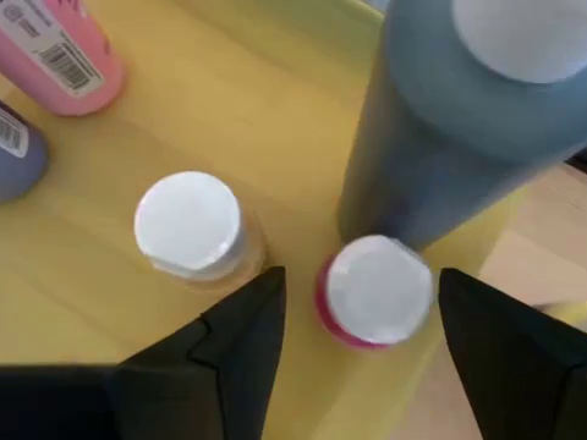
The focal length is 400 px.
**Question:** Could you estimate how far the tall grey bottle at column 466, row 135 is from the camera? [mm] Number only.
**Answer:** 69

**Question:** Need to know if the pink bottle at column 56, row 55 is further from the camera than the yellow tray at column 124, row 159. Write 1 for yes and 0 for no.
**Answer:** 0

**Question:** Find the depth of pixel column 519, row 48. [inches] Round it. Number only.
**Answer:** 2

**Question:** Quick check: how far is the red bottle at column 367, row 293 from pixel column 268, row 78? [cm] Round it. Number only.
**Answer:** 17

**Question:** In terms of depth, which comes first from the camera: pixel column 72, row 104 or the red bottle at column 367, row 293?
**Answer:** red bottle at column 367, row 293

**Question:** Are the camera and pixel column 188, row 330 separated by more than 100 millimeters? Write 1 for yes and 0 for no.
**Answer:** 0

